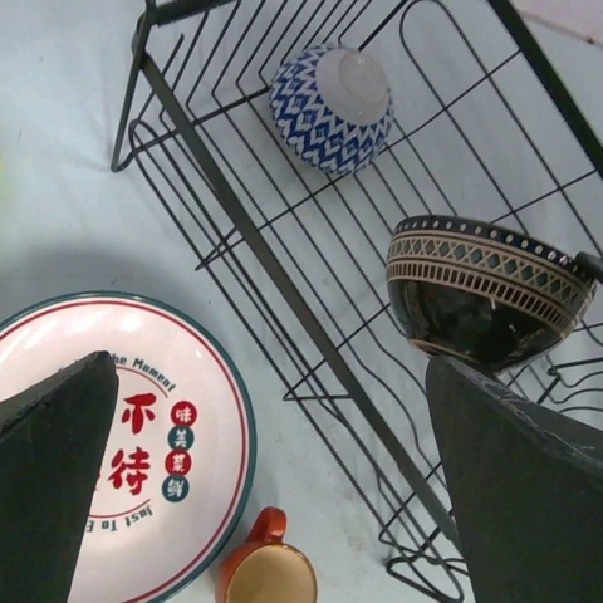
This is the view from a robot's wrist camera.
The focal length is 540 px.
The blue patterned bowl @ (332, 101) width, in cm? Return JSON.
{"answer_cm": 9.8}
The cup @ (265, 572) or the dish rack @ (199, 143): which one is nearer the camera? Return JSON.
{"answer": "dish rack"}
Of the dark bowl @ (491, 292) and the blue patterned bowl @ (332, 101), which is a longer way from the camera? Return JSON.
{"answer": "blue patterned bowl"}
